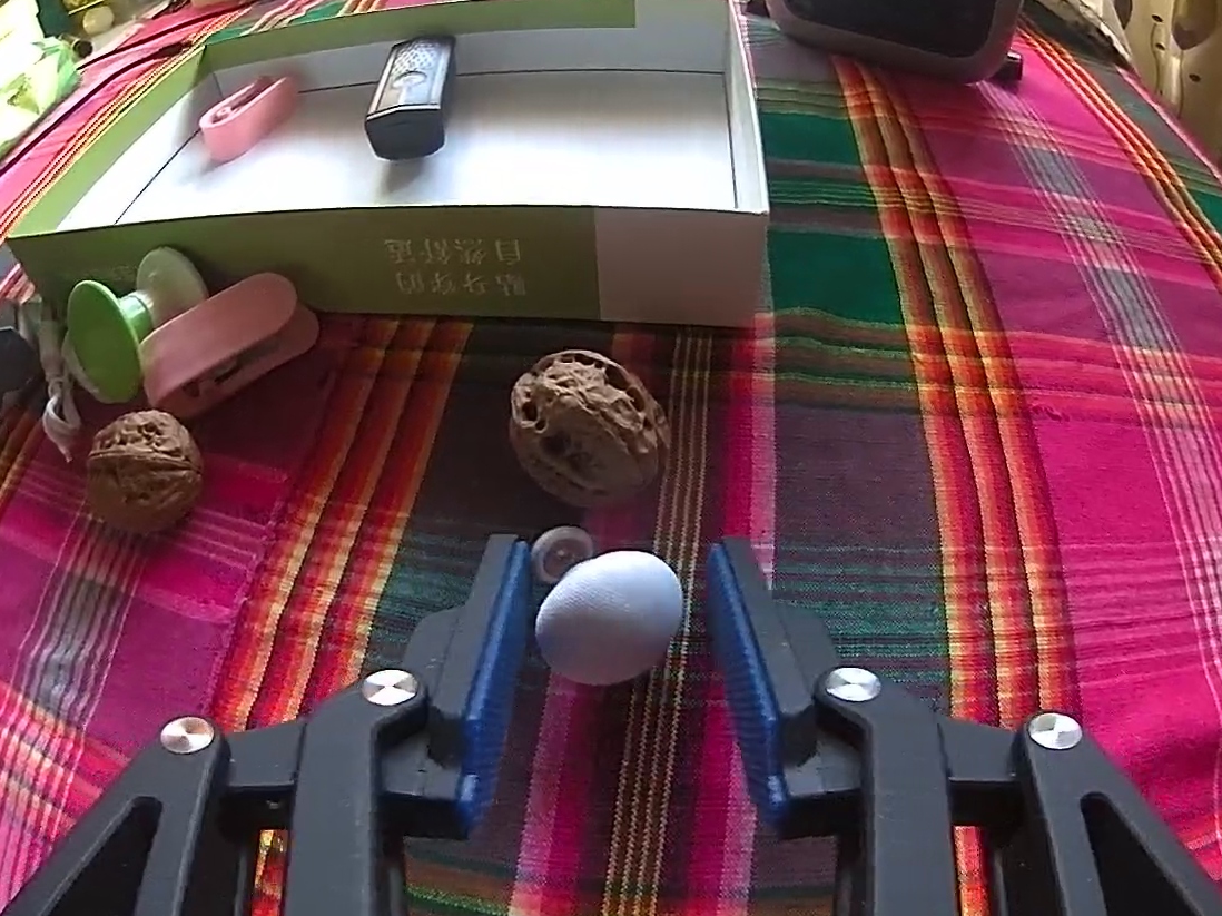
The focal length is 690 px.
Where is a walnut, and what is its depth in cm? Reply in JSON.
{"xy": [589, 433], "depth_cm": 12.2}
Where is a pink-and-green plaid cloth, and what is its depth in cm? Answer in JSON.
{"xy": [1034, 417], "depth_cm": 14.6}
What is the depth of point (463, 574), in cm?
12.8
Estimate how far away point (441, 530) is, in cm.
13.5
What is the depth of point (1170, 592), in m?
0.11
